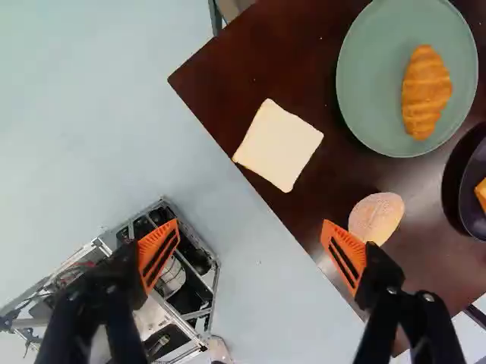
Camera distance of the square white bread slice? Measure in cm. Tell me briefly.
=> Its depth is about 29 centimetres.
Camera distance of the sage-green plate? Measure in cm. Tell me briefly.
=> Its depth is about 29 centimetres.
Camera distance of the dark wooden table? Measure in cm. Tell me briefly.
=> Its depth is about 29 centimetres.
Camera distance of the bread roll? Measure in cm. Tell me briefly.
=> Its depth is about 29 centimetres.
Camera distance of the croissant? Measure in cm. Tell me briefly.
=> Its depth is about 26 centimetres.
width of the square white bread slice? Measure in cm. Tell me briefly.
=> Somewhere near 11 centimetres.
